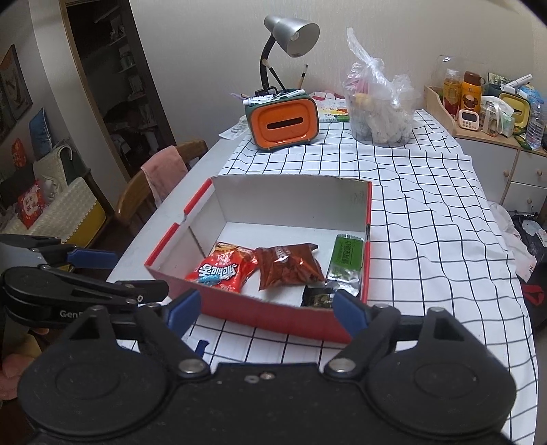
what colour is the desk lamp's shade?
silver grey
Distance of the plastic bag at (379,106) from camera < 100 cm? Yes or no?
yes
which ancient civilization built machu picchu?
machu picchu was built by the inca.
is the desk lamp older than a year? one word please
unknown
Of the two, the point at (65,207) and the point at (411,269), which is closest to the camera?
The point at (411,269), I think.
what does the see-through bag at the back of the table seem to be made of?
thin clear plastic
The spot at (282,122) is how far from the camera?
Looks like 64.3 cm.
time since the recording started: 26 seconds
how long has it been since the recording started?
it's been 26 seconds since the recording started.
